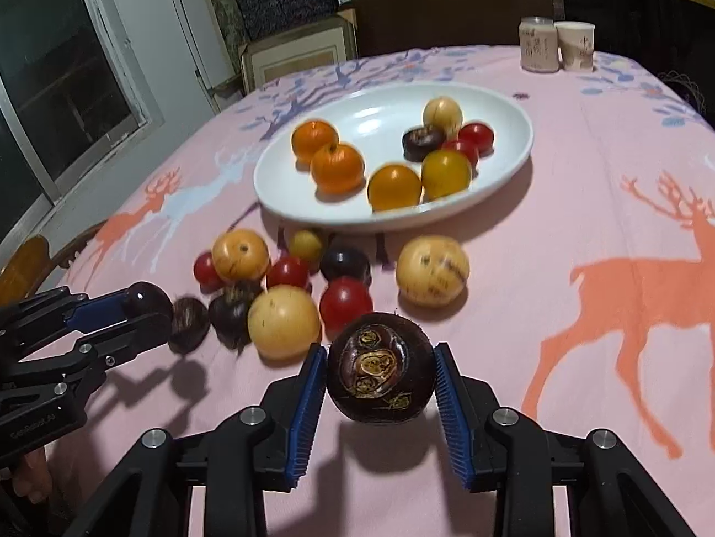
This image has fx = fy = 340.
2.6 centimetres: is the pale yellow round fruit at <432, 265> wider than that?
Answer:
yes
Can you tell me which is farther away, the white dish or the red tomato at <346, 300>?
Answer:
the white dish
